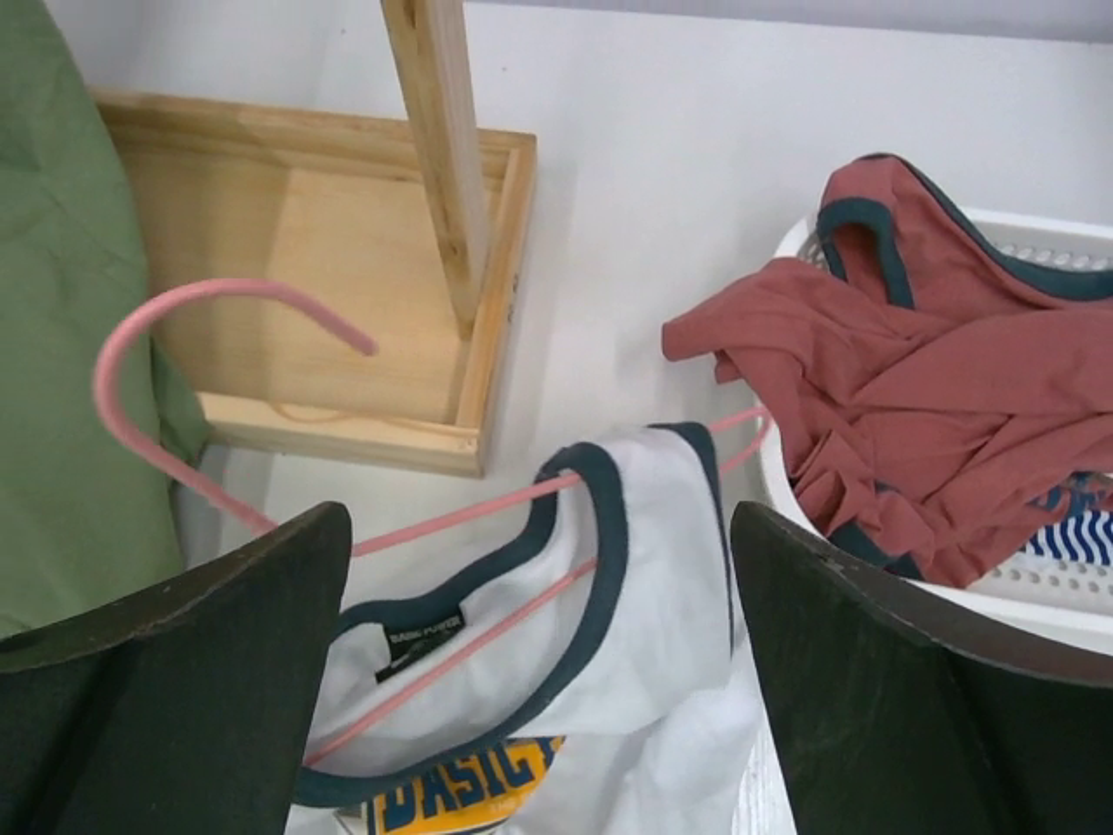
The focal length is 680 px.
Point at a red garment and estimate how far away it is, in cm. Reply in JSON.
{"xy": [933, 399], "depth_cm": 40.4}
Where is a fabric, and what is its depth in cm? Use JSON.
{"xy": [87, 526], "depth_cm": 35.7}
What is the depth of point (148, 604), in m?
0.09
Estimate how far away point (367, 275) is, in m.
0.48
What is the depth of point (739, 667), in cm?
37.2
